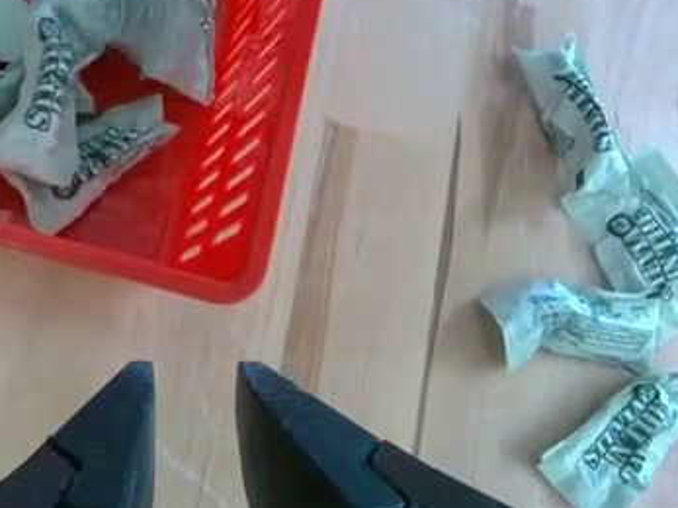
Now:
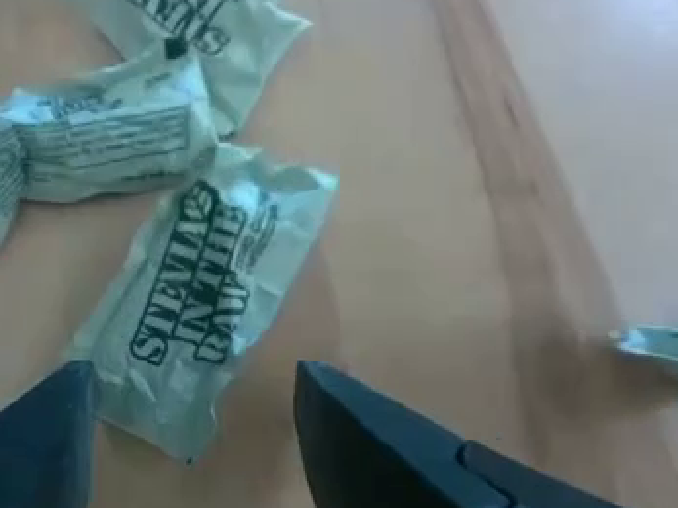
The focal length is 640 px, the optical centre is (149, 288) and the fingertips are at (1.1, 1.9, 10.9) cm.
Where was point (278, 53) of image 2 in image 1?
out of view
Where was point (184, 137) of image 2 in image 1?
[640, 345]
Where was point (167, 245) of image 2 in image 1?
[622, 408]
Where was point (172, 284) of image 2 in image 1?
[614, 429]
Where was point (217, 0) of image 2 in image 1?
out of view
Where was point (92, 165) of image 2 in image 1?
[594, 344]
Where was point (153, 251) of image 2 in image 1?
[608, 406]
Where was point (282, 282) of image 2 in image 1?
[662, 452]
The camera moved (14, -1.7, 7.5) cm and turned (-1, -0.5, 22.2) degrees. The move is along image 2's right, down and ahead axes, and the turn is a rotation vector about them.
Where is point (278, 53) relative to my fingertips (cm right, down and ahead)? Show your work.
In image 1: out of view, so can't triangulate
Estimated depth ≈ 12.2 cm
Right of the camera = (x - centre x) × depth / focal length = (278 - 149) × 12.2 / 640 = 2.5 cm
Down from the camera = (y - centre y) × depth / focal length = (53 - 288) × 12.2 / 640 = -4.5 cm
From the fingertips = (right, down, depth) - fingertips = (2.5, -4.5, 12.2) - (1.1, 1.9, 10.9) = (1.4, -6.4, 1.3) cm
Between the fingers? no
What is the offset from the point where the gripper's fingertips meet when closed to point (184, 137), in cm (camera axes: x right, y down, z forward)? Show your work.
In image 1: (640, 345)
Lens distortion: small
Without the rotation = (640, 345) rotated by (1, 0.5, -22.2) degrees = (632, 142)
Disparity in x = 632 - 184 = 448 px
Pixels from centre = 632 - 149 = 483 px
Depth = (focal length × move right - pixels from centre × move ahead) / disparity = (640 × 14 - 483 × 7.5) / 448 = (8960 - 3622.5) / 448 = 5337.5 / 448 = 11.9 cm
Right of the camera = (x - centre x) × depth / focal length = (184 - 149) × 11.9 / 640 = 0.7 cm
Down from the camera = (y - centre y) × depth / focal length = (137 - 288) × 11.9 / 640 = -2.8 cm
From the fingertips = (right, down, depth) - fingertips = (0.7, -2.8, 11.9) - (1.1, 1.9, 10.9) = (-0.4, -4.7, 1.0) cm
Between the fingers? no
